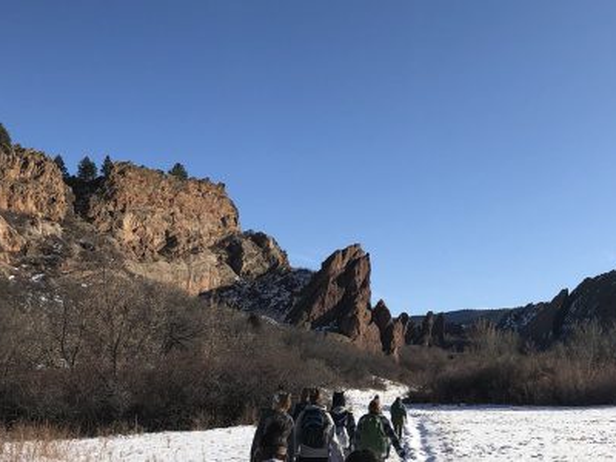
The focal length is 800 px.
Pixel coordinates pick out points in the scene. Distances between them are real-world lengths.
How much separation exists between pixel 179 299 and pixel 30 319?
60.8ft

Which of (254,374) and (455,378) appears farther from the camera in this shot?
(455,378)

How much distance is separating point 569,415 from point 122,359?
2430 centimetres

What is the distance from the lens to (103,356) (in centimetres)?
3830

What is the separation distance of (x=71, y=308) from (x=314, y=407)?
3514 centimetres

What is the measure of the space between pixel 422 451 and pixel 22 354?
843 inches

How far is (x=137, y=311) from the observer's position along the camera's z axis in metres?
41.4

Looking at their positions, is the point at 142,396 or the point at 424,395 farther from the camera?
the point at 424,395

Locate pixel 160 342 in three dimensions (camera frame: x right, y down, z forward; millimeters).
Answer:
(-7717, 5883, 42805)

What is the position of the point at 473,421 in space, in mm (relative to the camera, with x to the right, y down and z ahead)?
(7987, 9164, 38354)

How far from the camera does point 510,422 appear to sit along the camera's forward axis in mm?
36902

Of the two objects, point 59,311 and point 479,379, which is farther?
point 479,379

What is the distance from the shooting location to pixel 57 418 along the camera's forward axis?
32.3m

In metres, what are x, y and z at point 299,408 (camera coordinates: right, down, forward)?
(-0.10, 2.31, 10.46)

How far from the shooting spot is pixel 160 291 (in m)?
47.9

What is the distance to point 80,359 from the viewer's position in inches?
1536

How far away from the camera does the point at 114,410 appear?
33.1 meters

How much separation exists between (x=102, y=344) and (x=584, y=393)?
1512 inches

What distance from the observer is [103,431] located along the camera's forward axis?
30.6 meters

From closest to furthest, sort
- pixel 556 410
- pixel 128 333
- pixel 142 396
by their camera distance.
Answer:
pixel 142 396
pixel 128 333
pixel 556 410

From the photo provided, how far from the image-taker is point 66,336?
135ft

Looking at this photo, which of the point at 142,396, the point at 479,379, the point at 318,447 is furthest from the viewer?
the point at 479,379

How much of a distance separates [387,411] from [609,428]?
17.2 m
